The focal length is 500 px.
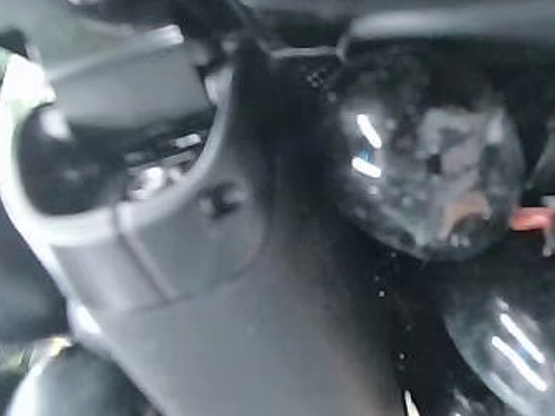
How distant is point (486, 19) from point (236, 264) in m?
0.043

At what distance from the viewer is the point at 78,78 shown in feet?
0.212

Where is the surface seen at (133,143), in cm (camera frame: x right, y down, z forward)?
(-1.8, -0.8, 6.8)

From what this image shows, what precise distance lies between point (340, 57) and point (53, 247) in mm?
42

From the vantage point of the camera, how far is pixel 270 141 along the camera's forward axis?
0.221ft

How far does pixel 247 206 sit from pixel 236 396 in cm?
3.1

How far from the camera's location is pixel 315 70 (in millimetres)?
71

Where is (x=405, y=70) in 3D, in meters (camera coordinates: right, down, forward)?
(0.016, -0.017, 0.061)

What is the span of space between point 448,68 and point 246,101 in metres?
0.026

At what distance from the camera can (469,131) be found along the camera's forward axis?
5.9cm

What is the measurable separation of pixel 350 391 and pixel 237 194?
0.039m

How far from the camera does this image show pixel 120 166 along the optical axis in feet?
0.222

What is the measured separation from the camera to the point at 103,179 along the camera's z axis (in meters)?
0.066

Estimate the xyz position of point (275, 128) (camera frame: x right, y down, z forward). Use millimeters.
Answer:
(0, -11, 69)

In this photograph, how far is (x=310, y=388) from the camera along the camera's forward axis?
7.7 cm

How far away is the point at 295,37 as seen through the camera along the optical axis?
0.220 ft

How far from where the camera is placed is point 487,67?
0.069 metres
